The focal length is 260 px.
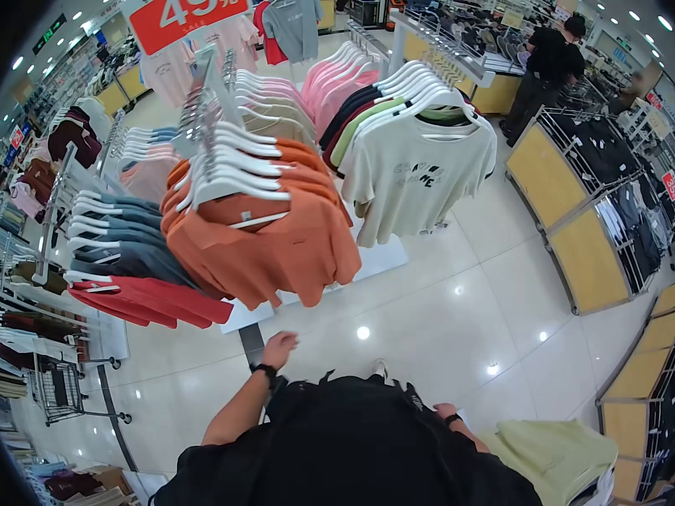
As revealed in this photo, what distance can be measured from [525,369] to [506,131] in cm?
229.3

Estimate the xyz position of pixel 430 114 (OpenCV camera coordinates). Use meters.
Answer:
(0.237, -0.367, 0.578)

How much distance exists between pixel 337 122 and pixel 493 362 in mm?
1714

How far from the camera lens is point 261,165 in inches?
18.07

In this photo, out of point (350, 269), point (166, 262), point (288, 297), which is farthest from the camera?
point (288, 297)

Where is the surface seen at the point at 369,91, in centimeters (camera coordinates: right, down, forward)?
(7.5, -41.0, 56.1)

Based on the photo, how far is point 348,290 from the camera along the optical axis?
1.69 m

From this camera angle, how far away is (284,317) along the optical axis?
1.59 meters

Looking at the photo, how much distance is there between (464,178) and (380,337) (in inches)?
51.16

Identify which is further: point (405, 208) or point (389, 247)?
point (389, 247)

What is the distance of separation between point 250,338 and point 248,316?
146 mm

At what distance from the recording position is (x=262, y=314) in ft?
5.06

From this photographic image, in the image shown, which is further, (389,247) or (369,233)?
(389,247)

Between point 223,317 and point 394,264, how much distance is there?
3.885ft

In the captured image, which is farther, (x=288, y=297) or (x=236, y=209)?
(x=288, y=297)

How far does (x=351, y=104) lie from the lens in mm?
590

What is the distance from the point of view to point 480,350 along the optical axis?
1.47 meters

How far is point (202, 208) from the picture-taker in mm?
431

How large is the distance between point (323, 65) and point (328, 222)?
0.78 metres

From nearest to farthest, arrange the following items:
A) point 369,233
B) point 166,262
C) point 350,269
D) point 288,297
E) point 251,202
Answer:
1. point 251,202
2. point 166,262
3. point 350,269
4. point 369,233
5. point 288,297

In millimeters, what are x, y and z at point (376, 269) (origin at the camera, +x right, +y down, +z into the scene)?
(248, 101, 1620)

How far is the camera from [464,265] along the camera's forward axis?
5.463 feet

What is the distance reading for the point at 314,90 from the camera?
0.92 meters
